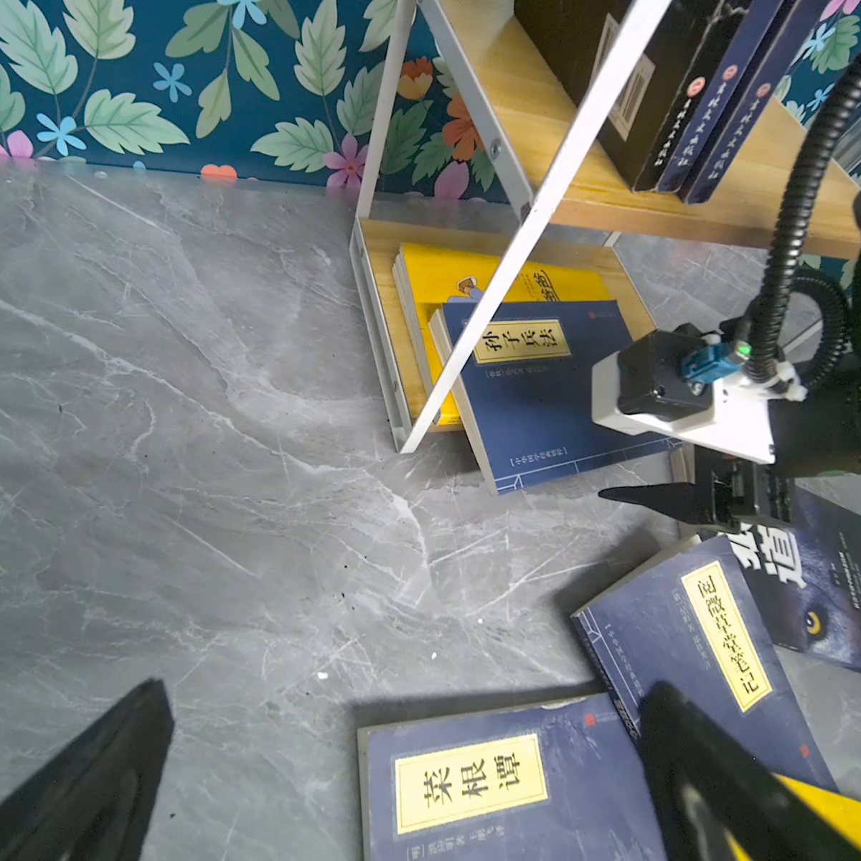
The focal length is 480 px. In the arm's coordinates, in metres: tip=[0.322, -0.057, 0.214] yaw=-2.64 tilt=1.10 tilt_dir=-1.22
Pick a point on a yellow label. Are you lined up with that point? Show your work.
Yellow label: at (466, 781)
Where the gripper would land if it went straight down: (302, 761)
Offset right in the image: about 0.088 m
Offset up in the image: about -0.008 m
Image right, in the arm's axes = (cos(yaw), sin(yaw)) = (cos(-2.64), sin(-2.64)) = (-0.877, -0.481)
Image up, in the arm's axes = (-sin(yaw), cos(yaw)) = (0.481, -0.877)
Move = offset right * image right + offset up * image up = 0.088 * (-0.877, -0.481) + (-0.008) * (0.481, -0.877) = (-0.081, -0.035) m
Goal = tip + move = (0.322, -0.057) + (-0.081, -0.035) = (0.241, -0.092) m
Length of the move = sqrt((-0.081)^2 + (-0.035)^2) = 0.088 m
Lined up (within 0.02 m)? 0.088 >= 0.02, so no
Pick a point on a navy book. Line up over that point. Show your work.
Navy book: at (509, 784)
Where the gripper would land if it went straight down: (302, 761)
Offset right in the image: about 0.115 m
Offset up in the image: about -0.009 m
Image right, in the arm's axes = (cos(yaw), sin(yaw)) = (cos(-2.64), sin(-2.64)) = (-0.877, -0.481)
Image up, in the arm's axes = (-sin(yaw), cos(yaw)) = (0.481, -0.877)
Move = offset right * image right + offset up * image up = 0.115 * (-0.877, -0.481) + (-0.009) * (0.481, -0.877) = (-0.105, -0.047) m
Goal = tip + move = (0.322, -0.057) + (-0.105, -0.047) = (0.217, -0.104) m
Length of the move = sqrt((-0.105)^2 + (-0.047)^2) = 0.115 m
Lined up already (within 0.02 m)? 0.115 >= 0.02, so no
